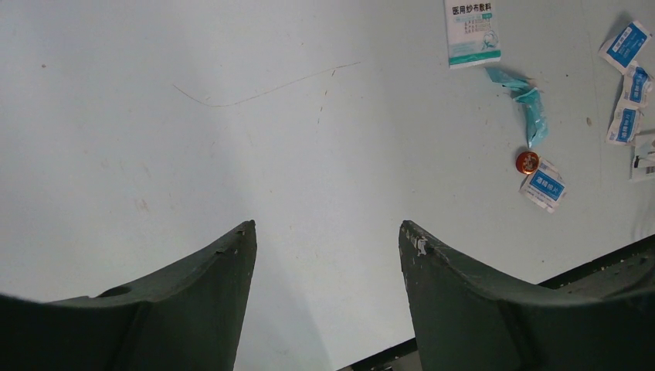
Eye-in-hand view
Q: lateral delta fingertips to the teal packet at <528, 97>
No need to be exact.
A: Right 216 millimetres
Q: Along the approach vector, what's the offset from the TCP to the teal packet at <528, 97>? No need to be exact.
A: 220 millimetres
